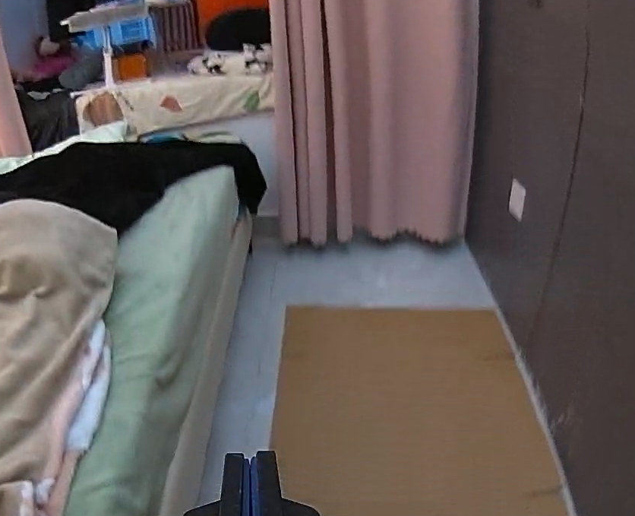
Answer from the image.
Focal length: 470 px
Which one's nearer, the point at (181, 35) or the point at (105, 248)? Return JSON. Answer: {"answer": "point at (105, 248)"}
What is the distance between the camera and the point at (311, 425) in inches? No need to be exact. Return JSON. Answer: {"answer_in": 41}
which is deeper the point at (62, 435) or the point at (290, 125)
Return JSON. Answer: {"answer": "point at (290, 125)"}
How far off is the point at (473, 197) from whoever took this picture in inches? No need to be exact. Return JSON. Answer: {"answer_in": 66}
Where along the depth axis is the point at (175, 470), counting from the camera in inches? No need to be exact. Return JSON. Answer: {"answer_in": 25}
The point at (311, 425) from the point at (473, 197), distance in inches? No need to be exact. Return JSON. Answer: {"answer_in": 42}
